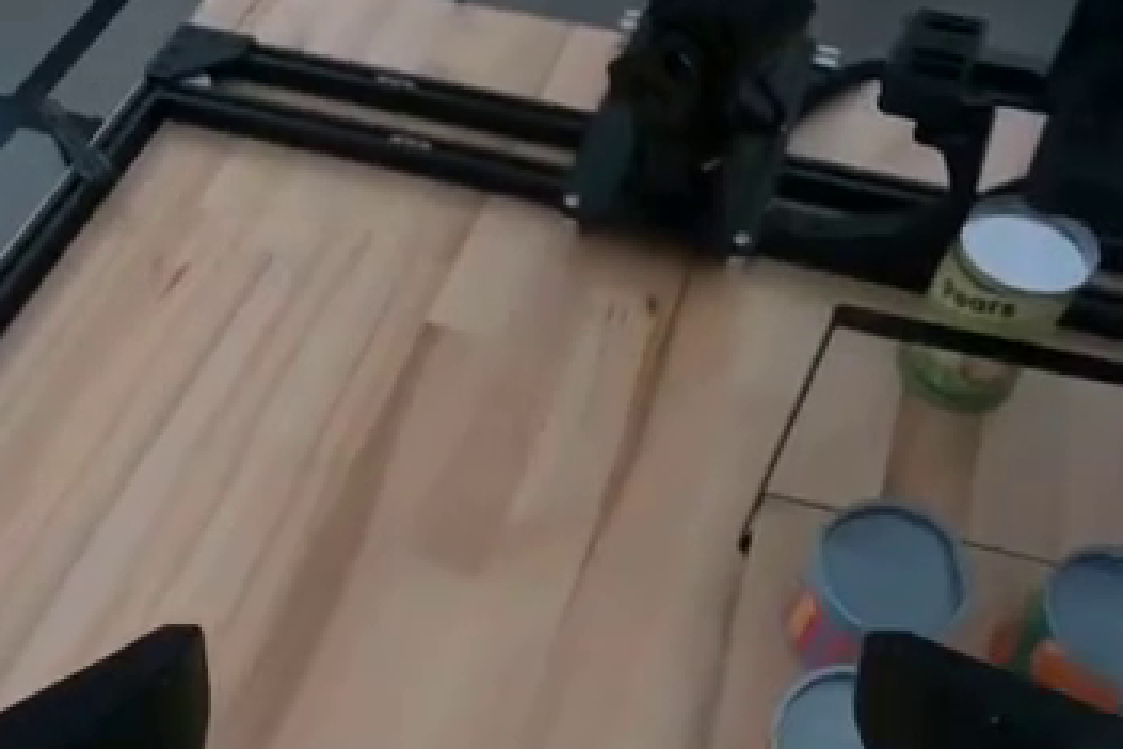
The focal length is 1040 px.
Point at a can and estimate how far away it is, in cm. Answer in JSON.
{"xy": [887, 580], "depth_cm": 43.0}
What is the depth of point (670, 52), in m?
0.58
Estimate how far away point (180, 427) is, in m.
0.61
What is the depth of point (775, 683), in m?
0.47
